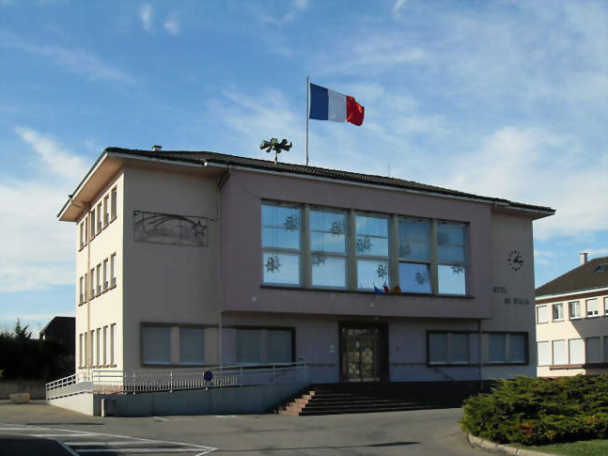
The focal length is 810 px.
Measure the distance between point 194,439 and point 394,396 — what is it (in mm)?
11676

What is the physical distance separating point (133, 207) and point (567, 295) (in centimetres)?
3267

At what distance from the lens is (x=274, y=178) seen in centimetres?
2906

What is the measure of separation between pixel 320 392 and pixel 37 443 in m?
11.8

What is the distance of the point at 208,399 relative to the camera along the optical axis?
1014 inches

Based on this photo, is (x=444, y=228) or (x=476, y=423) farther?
(x=444, y=228)

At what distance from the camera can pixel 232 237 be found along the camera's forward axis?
27983mm

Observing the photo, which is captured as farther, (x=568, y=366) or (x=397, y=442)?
(x=568, y=366)

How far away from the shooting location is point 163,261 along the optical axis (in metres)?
28.2

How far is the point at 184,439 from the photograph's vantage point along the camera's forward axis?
17.9 metres

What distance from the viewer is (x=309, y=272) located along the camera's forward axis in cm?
2948

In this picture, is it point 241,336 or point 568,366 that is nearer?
point 241,336

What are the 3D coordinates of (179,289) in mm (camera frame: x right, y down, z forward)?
(-4357, 2145, 28279)

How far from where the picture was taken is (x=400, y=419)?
75.7 feet

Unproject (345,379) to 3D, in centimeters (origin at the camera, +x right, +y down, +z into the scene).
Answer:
(159, 581, 3091)

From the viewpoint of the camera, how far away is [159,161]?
2790 cm

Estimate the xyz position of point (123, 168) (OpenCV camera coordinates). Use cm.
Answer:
(-631, -207, 2814)

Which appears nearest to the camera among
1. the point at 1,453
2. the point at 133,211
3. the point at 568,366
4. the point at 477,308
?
the point at 1,453

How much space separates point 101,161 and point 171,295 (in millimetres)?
5268

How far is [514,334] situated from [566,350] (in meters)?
16.7

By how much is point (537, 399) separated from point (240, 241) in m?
14.1

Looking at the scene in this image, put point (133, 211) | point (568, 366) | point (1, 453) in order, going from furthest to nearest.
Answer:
point (568, 366) → point (133, 211) → point (1, 453)

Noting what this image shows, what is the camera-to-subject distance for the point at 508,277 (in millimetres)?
35818
